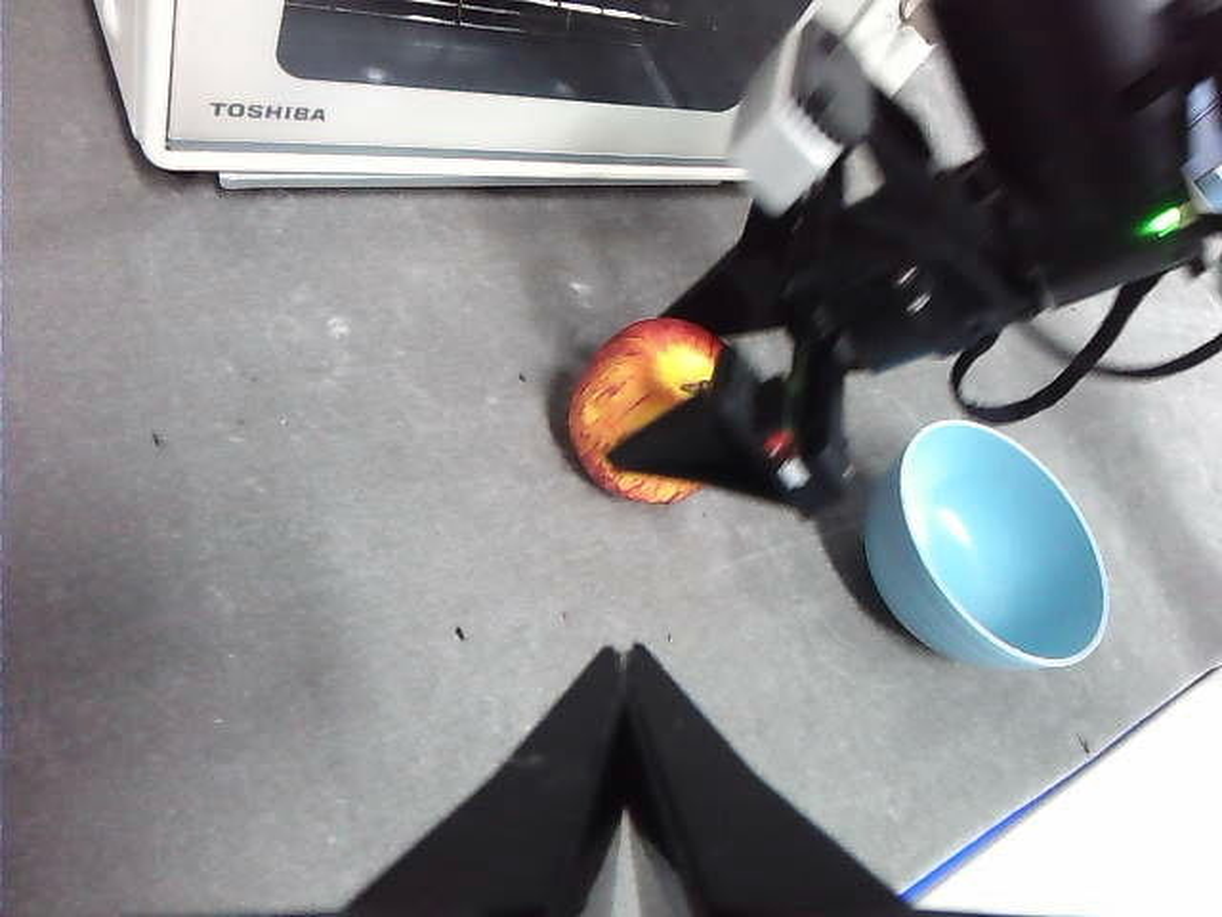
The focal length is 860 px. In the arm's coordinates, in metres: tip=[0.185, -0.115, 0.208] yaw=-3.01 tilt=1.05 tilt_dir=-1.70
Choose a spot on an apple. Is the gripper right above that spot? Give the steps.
Apple: at (644, 405)
Where the gripper would land: (373, 904)
Offset right in the image ≈ 0.064 m
Offset up in the image ≈ 0.168 m
Image right, in the arm's axes = (cos(yaw), sin(yaw)) = (cos(-3.01), sin(-3.01)) = (-0.991, -0.131)
Image up, in the arm's axes = (-sin(yaw), cos(yaw)) = (0.131, -0.991)
Move = offset right × image right + offset up × image up = 0.064 × (-0.991, -0.131) + 0.168 × (0.131, -0.991) = (-0.041, -0.175) m
Goal = tip + move = (0.185, -0.115) + (-0.041, -0.175) = (0.144, -0.290) m
Distance to move = √((-0.041)² + (-0.175)²) = 0.180 m
Lined up (within 0.02 m)? 0.180 ≥ 0.02, so no
